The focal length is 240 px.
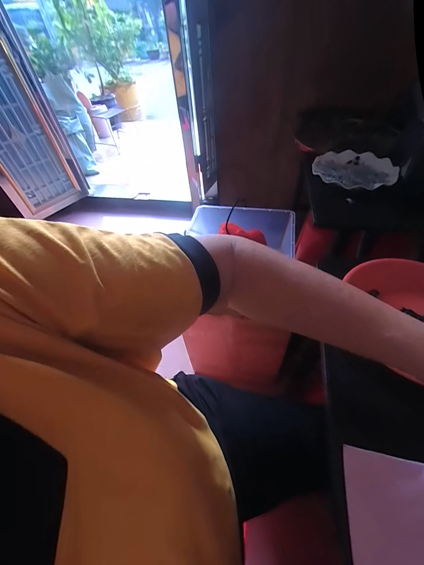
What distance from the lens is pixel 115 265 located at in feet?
0.580

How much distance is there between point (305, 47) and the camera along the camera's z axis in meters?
1.057

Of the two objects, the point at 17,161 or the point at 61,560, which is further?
the point at 17,161

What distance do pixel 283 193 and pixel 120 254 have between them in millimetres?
1786

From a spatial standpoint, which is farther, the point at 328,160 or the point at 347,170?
the point at 328,160

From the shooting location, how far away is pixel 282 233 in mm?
768

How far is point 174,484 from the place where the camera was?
0.174m

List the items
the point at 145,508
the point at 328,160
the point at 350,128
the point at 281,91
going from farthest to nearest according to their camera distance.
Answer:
the point at 281,91, the point at 350,128, the point at 328,160, the point at 145,508

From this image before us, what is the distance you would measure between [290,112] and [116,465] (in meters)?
1.673

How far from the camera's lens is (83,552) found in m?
0.127

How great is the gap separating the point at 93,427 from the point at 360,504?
9.74 inches

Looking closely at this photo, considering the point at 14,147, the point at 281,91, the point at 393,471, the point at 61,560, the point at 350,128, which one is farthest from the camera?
the point at 14,147

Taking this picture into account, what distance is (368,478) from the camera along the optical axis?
0.751ft

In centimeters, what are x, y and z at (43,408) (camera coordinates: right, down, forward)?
(-9.3, 6.9, 13.2)

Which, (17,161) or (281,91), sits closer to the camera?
(281,91)

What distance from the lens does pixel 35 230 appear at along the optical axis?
0.152 m

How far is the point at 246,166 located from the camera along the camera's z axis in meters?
1.679

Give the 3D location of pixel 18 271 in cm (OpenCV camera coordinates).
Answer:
(-11.0, -0.6, 13.7)

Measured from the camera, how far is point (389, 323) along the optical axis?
203 mm

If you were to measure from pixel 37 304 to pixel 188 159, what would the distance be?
1.636 metres

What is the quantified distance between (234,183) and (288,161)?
0.397m

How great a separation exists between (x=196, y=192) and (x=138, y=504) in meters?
1.842

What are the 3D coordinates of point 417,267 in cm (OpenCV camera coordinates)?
(30.2, -2.2, 35.4)
